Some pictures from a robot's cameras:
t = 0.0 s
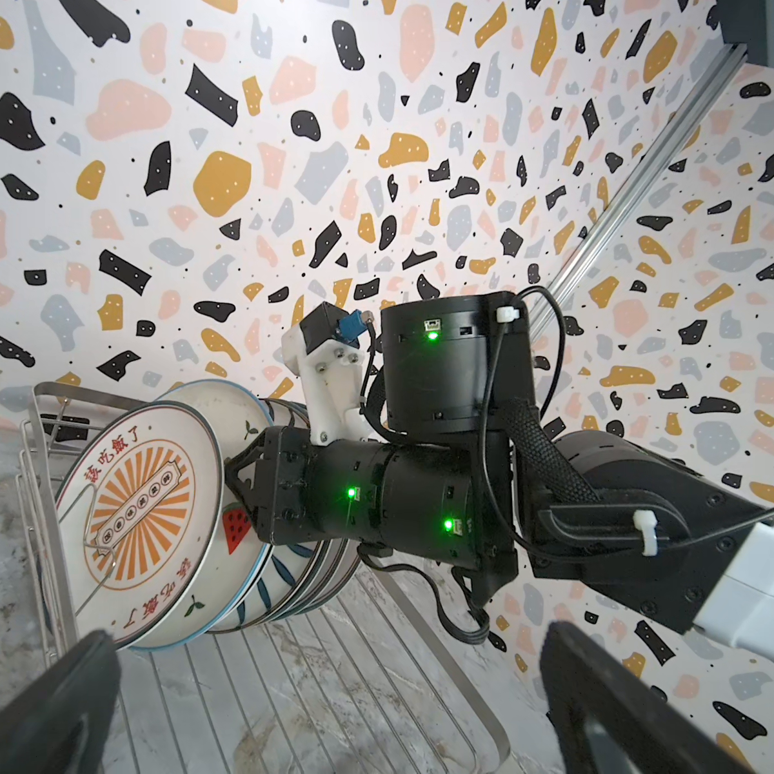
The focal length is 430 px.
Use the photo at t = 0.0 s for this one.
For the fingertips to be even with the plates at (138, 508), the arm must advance 21.7cm.
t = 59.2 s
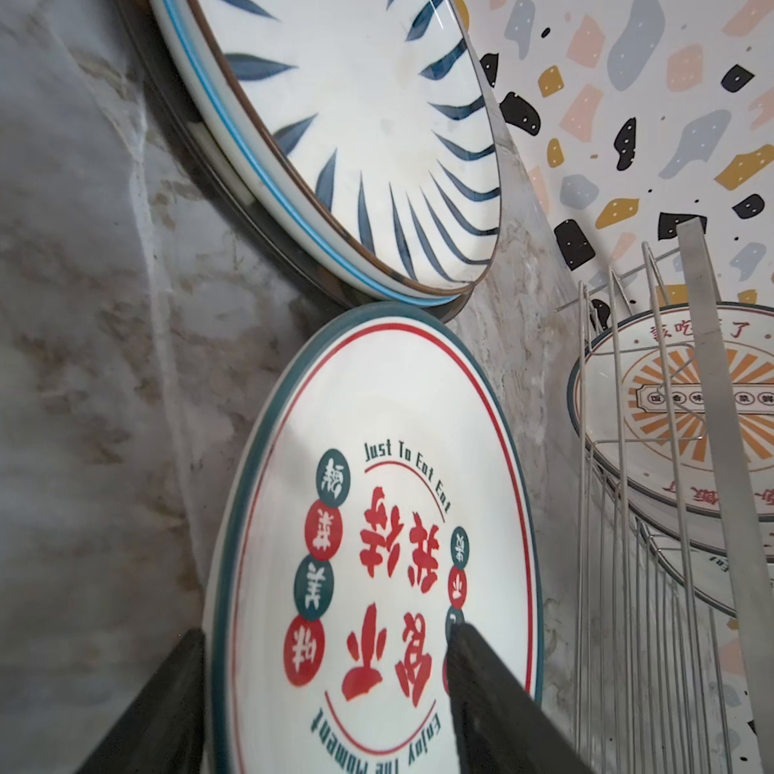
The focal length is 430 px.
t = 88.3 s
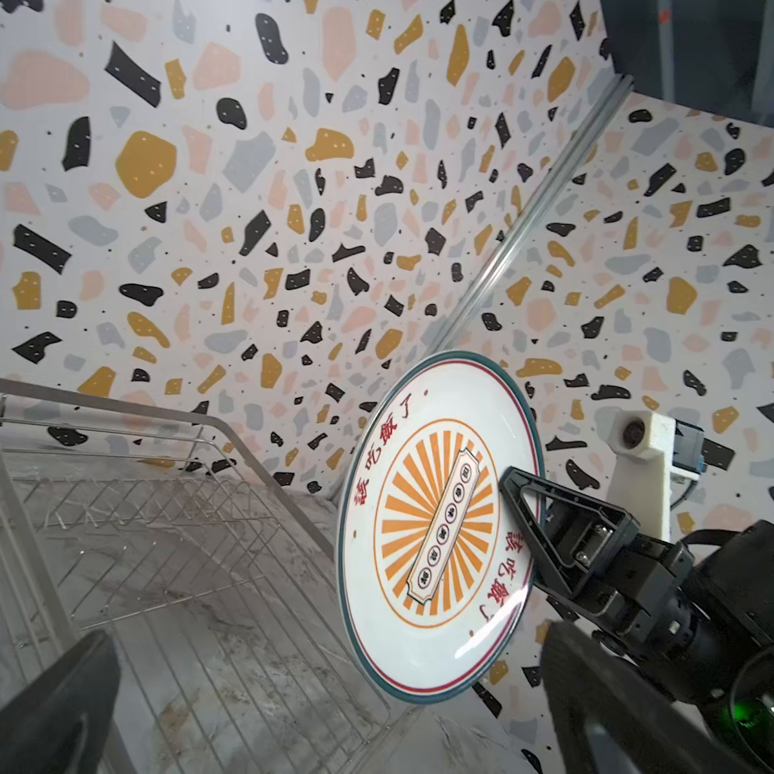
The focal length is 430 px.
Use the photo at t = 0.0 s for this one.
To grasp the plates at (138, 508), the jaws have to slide left.
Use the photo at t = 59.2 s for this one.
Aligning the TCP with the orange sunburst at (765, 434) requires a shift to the right.
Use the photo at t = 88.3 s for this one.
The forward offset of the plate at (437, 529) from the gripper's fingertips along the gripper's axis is 13.3cm.
